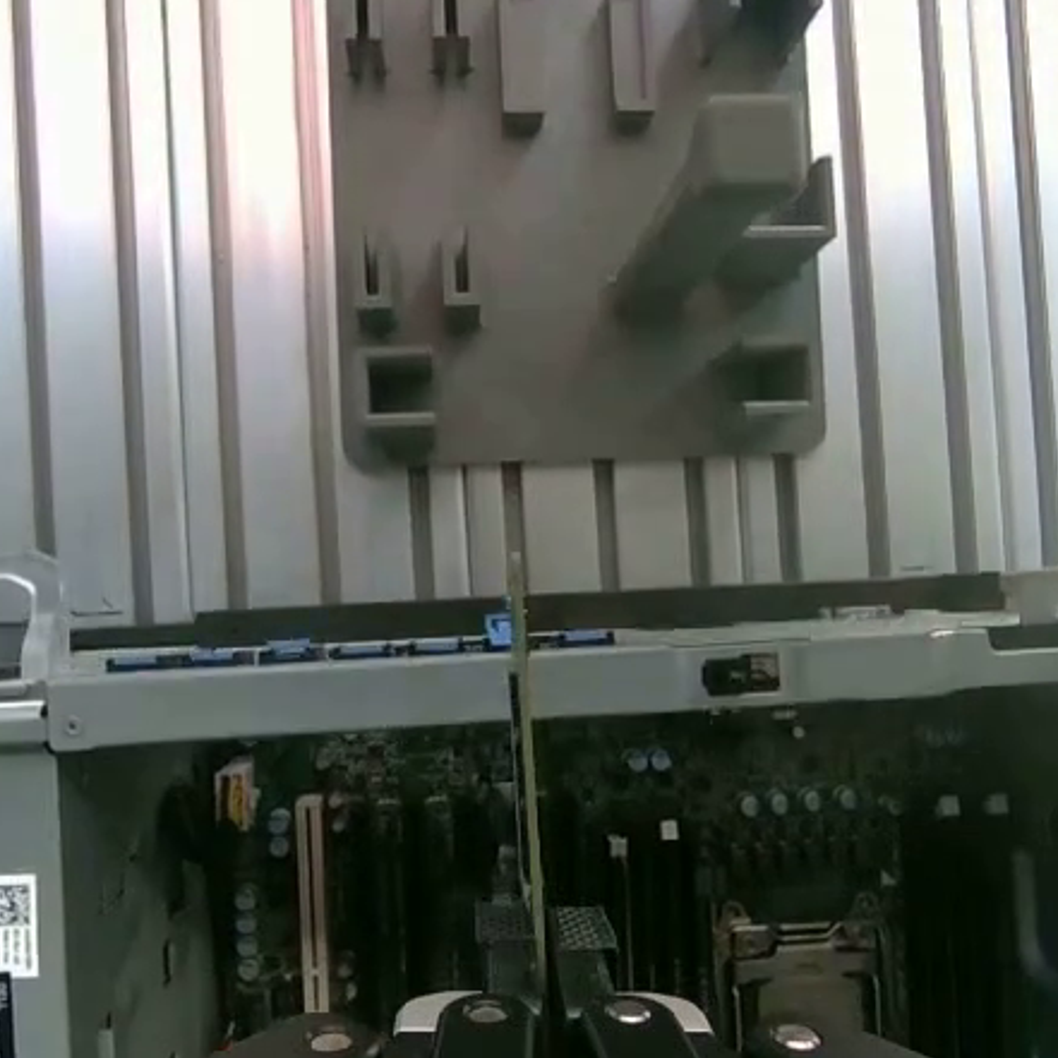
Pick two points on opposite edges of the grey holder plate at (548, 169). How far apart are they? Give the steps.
Physical size ≈ 20.0 cm
Opposite edges: (339, 231), (830, 219)
Size in the image = √((830 - 339)² + (231 - 219)²) = 491 px
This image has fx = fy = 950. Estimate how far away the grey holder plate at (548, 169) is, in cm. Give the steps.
Depth = focal length × physical size / size in the image = 950 × 20.0 / 491 = 38.7 cm
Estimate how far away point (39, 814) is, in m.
0.24
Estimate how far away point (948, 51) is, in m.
0.42
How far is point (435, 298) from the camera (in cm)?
40.1
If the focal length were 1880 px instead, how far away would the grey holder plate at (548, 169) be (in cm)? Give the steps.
Depth = focal length × physical size / size in the image = 1880 × 20.0 / 491 = 76.6 cm
